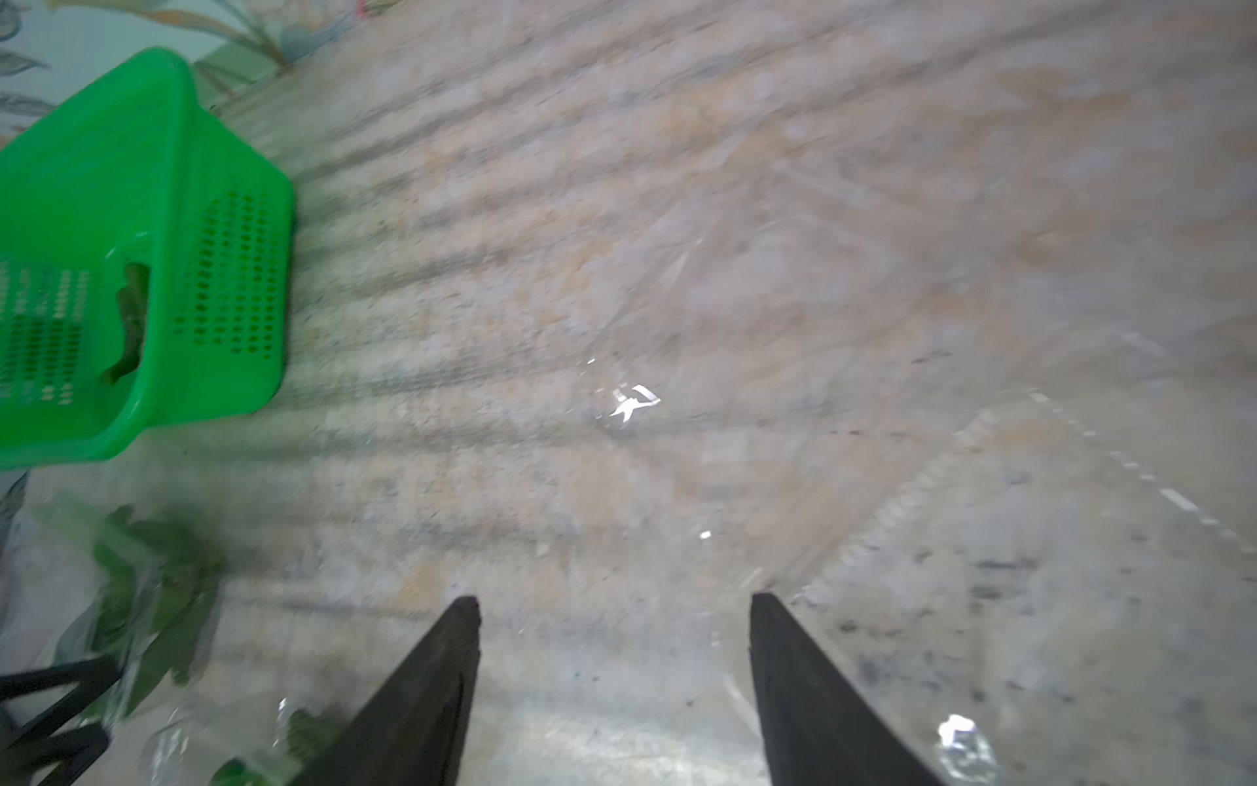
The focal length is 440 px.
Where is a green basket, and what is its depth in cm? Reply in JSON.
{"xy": [128, 178], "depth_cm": 40.4}
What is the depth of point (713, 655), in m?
0.21
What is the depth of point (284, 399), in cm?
35.6
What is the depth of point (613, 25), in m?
0.29
